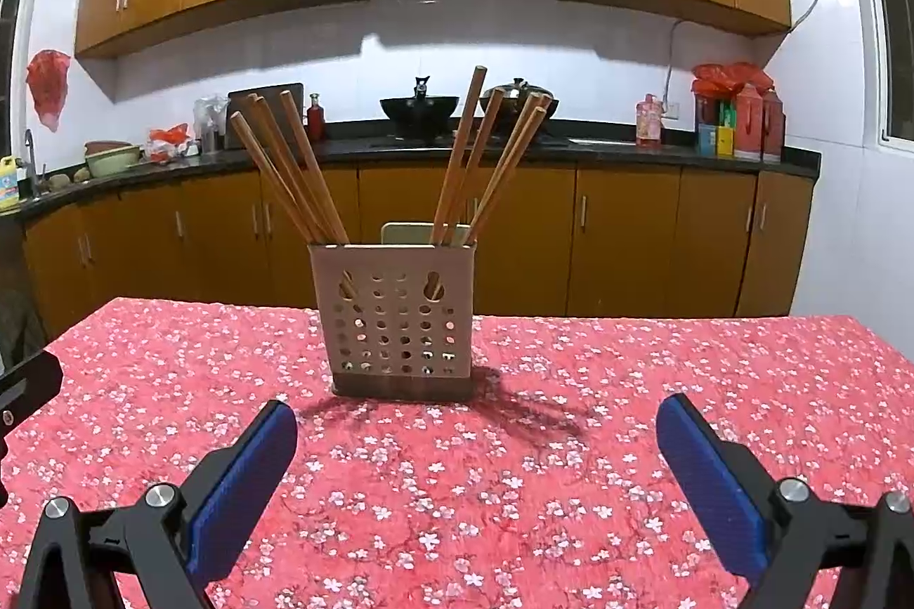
Of the red floral cloth seen at 507,560 and the beige perforated utensil holder seen at 394,306, the more distant from the viewpoint is the beige perforated utensil holder.
From the image, the width of the beige perforated utensil holder seen at 394,306 is estimated at 126 mm.
